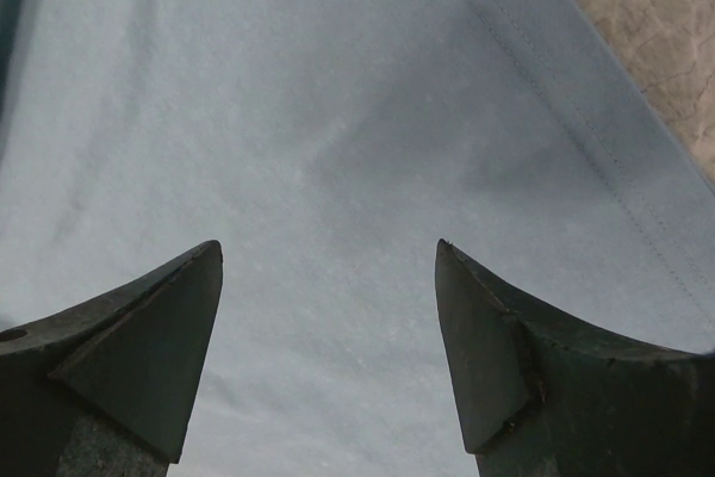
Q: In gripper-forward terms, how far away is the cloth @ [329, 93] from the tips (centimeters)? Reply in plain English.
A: The remaining forward travel before the fingers are even with the cloth @ [329, 93] is 5.8 centimeters.
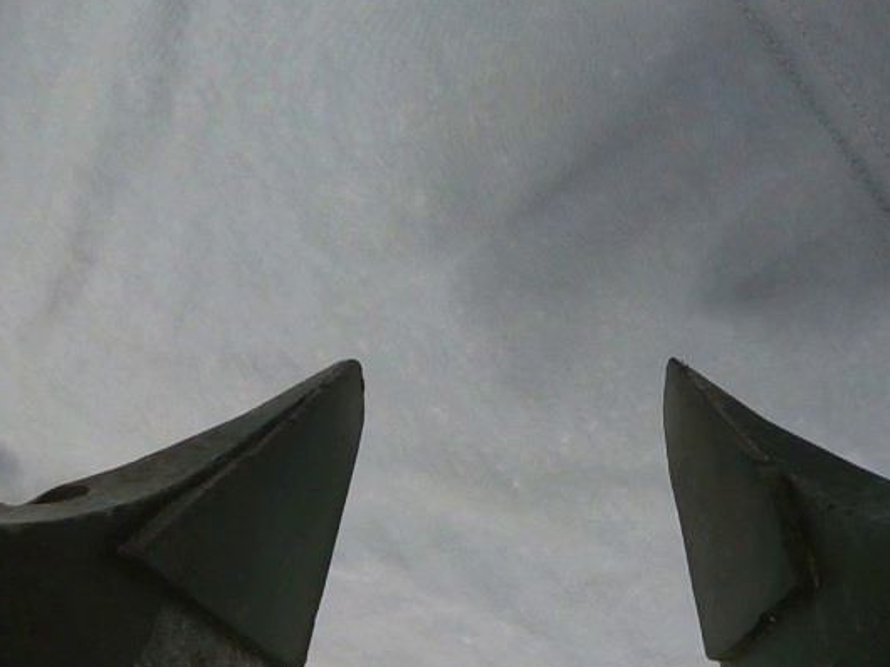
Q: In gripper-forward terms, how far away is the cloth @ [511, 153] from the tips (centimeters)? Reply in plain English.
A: The remaining forward travel before the fingers are even with the cloth @ [511, 153] is 5.0 centimeters.
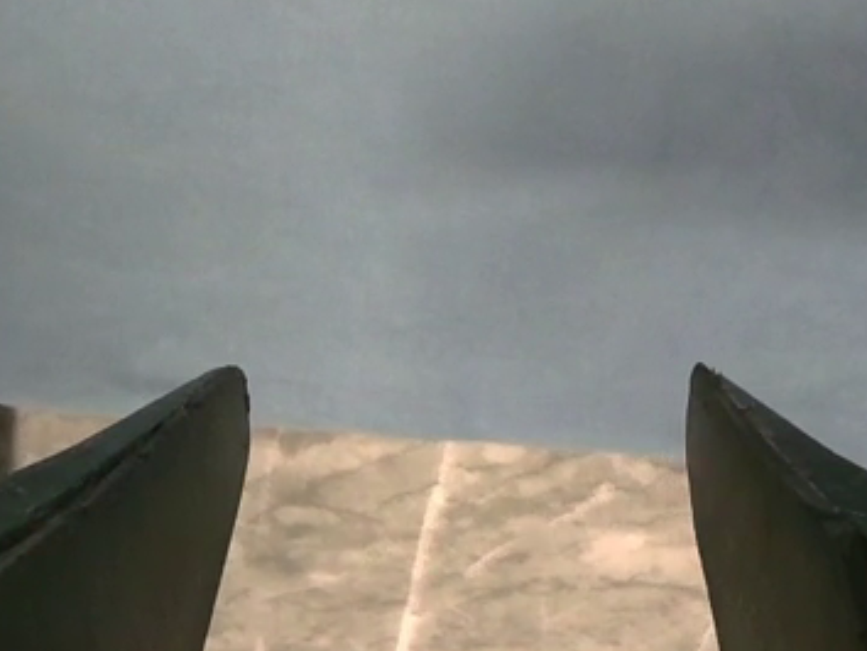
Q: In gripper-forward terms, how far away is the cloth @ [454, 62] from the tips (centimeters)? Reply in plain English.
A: The remaining forward travel before the fingers are even with the cloth @ [454, 62] is 7.0 centimeters.
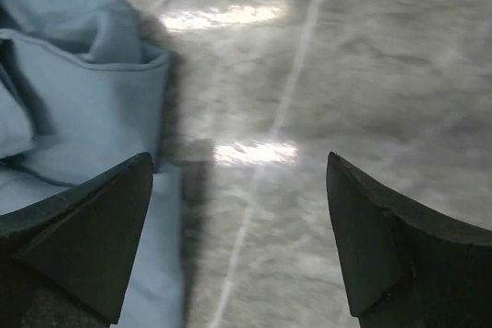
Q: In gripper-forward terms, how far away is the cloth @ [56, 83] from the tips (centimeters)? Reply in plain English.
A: The remaining forward travel before the fingers are even with the cloth @ [56, 83] is 6.5 centimeters.
